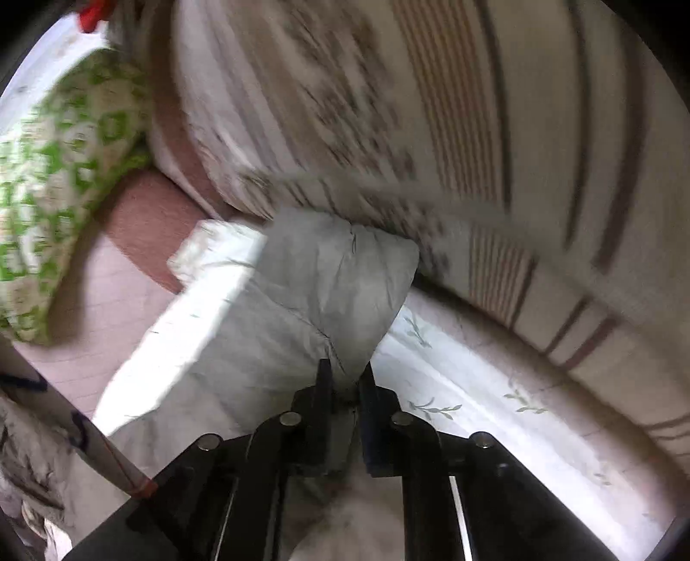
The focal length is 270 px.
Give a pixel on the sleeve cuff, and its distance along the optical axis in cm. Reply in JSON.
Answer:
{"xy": [337, 281], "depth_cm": 15.1}

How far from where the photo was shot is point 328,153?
124 mm

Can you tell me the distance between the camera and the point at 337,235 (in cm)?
16.0

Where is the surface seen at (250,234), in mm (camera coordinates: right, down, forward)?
(-95, -65, 260)

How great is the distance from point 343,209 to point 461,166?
0.294ft

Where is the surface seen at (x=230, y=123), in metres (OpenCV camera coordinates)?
(-0.085, -0.134, 0.159)

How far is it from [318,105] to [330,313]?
0.11 metres

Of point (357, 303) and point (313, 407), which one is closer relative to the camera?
point (313, 407)

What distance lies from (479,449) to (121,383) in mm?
385

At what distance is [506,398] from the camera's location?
0.381ft

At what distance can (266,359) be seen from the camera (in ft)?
0.52

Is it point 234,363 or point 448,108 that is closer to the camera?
point 448,108

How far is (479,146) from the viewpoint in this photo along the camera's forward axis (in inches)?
2.51

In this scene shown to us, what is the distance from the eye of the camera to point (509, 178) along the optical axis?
0.06 meters

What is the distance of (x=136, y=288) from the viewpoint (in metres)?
0.26

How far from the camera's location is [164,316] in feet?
0.89

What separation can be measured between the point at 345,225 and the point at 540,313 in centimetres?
11.9

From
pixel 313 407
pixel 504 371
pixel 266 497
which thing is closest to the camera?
pixel 266 497
